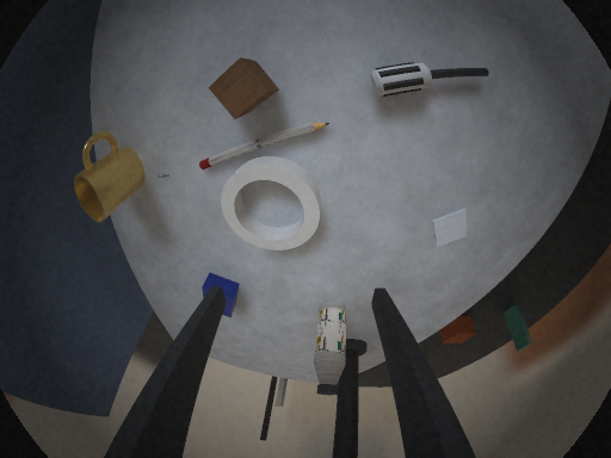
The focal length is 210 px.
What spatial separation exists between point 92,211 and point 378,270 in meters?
0.410

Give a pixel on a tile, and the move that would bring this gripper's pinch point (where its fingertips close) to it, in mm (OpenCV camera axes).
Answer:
[450, 227], offset (187, -45, 100)

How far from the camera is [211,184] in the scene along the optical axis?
9.14 inches

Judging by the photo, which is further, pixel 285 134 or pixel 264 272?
pixel 264 272

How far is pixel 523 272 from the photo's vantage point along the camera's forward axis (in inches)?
46.60

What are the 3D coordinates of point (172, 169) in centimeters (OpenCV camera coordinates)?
(-16.5, -7.3, 22.3)

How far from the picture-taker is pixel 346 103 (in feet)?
0.539

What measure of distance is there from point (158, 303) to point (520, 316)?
10.141 feet

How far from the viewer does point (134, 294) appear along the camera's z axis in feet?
2.172

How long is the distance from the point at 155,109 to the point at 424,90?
278 millimetres

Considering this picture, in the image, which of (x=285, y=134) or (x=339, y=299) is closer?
(x=285, y=134)

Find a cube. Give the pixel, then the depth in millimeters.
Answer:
[242,87], 133 millimeters

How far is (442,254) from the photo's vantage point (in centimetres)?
26.0

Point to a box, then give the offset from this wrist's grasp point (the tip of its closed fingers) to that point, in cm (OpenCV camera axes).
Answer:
[228, 290], offset (-12.3, 6.0, 20.4)

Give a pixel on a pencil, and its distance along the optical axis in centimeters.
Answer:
(261, 142), 18.7 centimeters

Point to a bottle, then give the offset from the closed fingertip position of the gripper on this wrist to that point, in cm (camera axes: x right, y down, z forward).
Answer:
(329, 346), offset (4.1, 13.2, 15.7)

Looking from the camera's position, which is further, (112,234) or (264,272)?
(112,234)

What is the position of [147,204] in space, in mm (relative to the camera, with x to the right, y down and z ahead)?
(-241, -37, 263)

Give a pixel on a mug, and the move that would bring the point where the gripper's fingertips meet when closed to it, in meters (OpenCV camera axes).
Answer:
(107, 178), offset (-0.223, -0.101, 0.041)

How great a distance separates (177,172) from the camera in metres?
0.225

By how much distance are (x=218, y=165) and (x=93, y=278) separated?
0.628 m

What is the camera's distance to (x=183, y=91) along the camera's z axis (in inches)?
6.42

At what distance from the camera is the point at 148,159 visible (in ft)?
0.706
